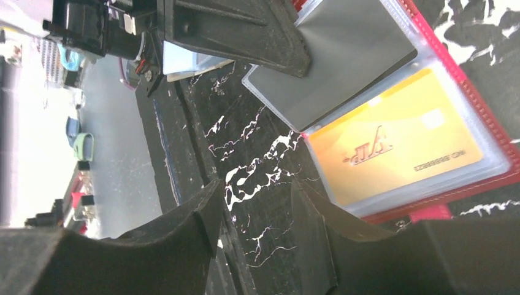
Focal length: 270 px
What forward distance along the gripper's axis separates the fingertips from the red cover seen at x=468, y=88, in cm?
2.9 centimeters or so.
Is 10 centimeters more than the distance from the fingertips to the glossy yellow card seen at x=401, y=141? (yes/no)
Yes.
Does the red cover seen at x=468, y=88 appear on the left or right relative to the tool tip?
Right, I think.
